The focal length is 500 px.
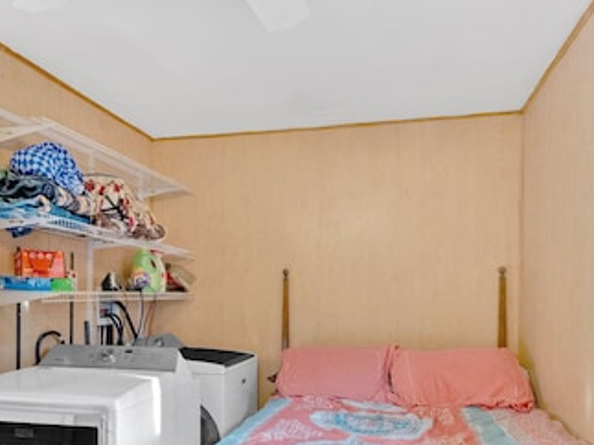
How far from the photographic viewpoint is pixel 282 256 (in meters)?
3.34

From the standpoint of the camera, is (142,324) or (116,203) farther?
(142,324)

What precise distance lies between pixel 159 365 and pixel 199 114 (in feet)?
5.44

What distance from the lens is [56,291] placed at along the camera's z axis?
2.02 metres

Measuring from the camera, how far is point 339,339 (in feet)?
10.4

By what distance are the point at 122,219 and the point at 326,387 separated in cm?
139

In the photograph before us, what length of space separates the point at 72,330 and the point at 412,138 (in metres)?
2.30

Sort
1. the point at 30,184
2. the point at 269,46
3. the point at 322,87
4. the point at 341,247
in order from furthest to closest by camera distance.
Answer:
1. the point at 341,247
2. the point at 322,87
3. the point at 269,46
4. the point at 30,184

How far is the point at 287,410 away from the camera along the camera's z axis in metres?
2.33

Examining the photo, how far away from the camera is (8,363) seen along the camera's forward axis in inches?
79.9

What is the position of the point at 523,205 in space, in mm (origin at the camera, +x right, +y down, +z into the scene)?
(1303, -79, 3107)

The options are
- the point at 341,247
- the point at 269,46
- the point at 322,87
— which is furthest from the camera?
the point at 341,247

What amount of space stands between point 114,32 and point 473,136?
7.01 feet

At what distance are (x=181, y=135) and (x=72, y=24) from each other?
58.5 inches

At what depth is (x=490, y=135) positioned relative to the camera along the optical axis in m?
3.22

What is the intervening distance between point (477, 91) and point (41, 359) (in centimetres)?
262

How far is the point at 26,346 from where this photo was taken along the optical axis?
7.06ft

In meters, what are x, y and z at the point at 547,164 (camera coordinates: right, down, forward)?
(1.20, -0.26, 2.62)

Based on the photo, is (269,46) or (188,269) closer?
(269,46)

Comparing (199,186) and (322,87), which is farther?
(199,186)

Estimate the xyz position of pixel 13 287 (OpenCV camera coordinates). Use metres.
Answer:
(-1.16, 0.27, 1.94)

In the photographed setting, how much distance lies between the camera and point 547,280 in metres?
2.53

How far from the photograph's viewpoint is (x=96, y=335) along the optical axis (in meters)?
2.70
